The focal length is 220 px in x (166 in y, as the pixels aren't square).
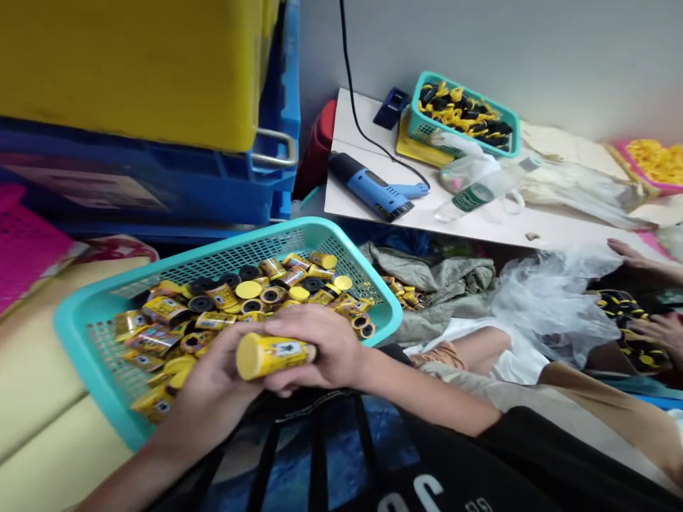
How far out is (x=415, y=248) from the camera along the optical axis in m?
0.690

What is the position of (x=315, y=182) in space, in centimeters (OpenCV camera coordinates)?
(-8.4, -32.9, 76.7)

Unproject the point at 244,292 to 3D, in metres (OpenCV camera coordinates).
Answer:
(-0.133, 0.066, 0.315)

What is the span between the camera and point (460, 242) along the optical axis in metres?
0.925

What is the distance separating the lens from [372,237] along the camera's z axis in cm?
71.3

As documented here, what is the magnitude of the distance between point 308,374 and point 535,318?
717mm

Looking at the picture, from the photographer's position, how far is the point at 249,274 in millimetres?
351

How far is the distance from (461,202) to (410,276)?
29.7 centimetres

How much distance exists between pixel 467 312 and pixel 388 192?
0.526 meters

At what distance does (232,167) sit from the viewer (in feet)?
0.724

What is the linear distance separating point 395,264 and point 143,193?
0.560m

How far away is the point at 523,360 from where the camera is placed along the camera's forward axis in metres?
0.609

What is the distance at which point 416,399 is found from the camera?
0.741ft

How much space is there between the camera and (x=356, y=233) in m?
0.722

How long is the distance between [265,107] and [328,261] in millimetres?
270

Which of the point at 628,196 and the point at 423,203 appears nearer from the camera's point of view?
the point at 423,203

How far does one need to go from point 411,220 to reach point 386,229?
0.466 feet

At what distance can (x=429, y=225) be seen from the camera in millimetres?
561

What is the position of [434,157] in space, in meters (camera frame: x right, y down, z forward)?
(0.277, -0.385, 0.649)
